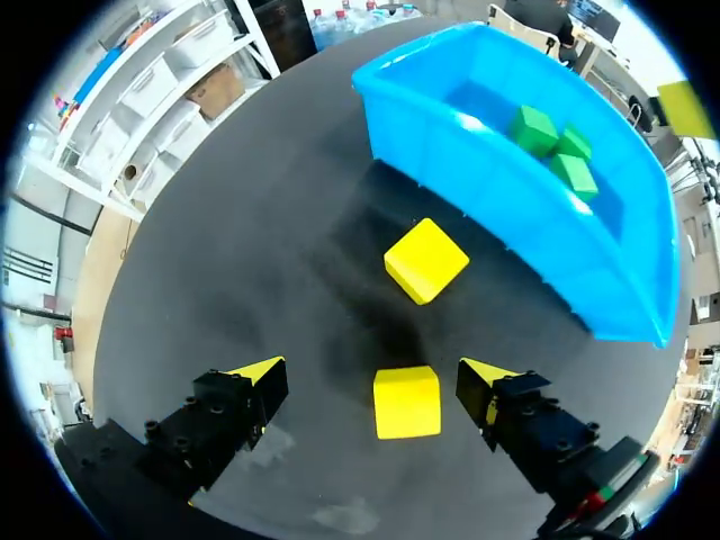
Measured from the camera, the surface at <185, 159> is 86.8 cm away.
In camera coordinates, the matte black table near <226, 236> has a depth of 15.5 cm.
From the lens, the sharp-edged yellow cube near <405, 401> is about 9.8 cm away.
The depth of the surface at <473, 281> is 13.6 cm.
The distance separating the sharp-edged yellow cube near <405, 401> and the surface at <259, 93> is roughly 31.5 cm.
